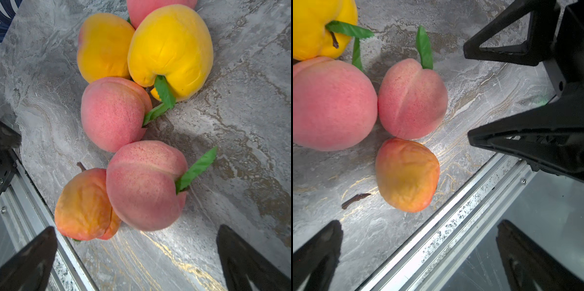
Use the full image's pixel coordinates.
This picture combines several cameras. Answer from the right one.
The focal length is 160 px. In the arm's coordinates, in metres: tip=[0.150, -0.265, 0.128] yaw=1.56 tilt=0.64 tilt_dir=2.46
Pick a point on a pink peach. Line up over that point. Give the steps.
Pink peach: pixel (412, 98)
Where the gripper would land: (392, 196)
Error right in the picture ≈ 0.013 m
Error up in the picture ≈ 0.084 m
Picture right, in the arm's axes = (cos(yaw), sin(yaw)) = (cos(1.56), sin(1.56)) = (0.011, 1.000)
Picture up, in the arm's axes = (-sin(yaw), cos(yaw)) = (-1.000, 0.011)
Move = error right × picture right + error up × picture up = 0.013 × (0.011, 1.000) + 0.084 × (-1.000, 0.011) = (-0.084, 0.014) m
Target = tip + move = (0.150, -0.265) + (-0.084, 0.014) = (0.066, -0.251) m
Length of the move = √((-0.084)² + 0.014²) = 0.085 m
Lined up already (within 0.02 m)? 0.085 ≥ 0.02, so no
